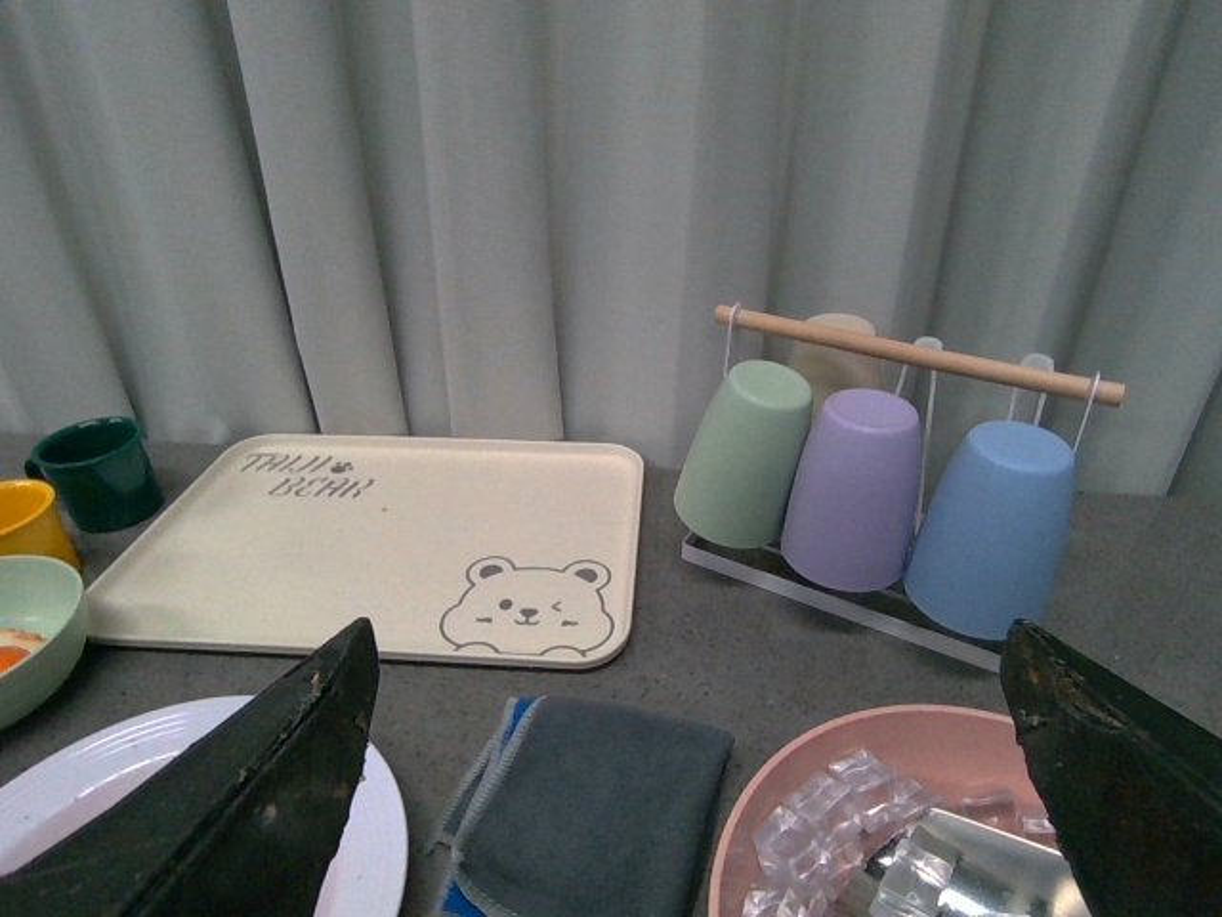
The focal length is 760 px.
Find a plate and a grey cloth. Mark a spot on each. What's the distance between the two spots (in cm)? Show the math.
Plate: pixel (96, 772), depth ≈ 38.0 cm
Grey cloth: pixel (587, 801), depth ≈ 37.4 cm
Difference across the image ≈ 24.9 cm
Depth difference = 38.0 − 37.4 = 0.6 cm
Distance = √(difference across the image² + depth difference²) = √(24.9² + 0.6²) = 24.9 cm
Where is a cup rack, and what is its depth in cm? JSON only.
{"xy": [888, 612], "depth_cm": 49.5}
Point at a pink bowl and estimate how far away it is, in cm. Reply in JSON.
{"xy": [913, 744], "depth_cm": 32.4}
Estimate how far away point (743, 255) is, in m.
0.60
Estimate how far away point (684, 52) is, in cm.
51.3
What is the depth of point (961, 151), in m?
0.57
